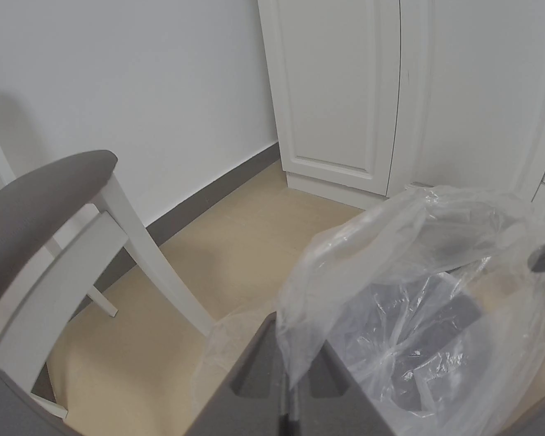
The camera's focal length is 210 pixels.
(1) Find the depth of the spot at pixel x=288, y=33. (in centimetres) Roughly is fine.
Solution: That's 47 cm.
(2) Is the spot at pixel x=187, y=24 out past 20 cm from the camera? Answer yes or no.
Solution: yes
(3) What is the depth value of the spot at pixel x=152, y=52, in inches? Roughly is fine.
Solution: That's 19 in.
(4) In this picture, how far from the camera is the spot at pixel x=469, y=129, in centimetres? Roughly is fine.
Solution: Roughly 34 cm from the viewpoint.
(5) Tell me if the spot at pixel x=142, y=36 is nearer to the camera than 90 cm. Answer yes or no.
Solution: yes
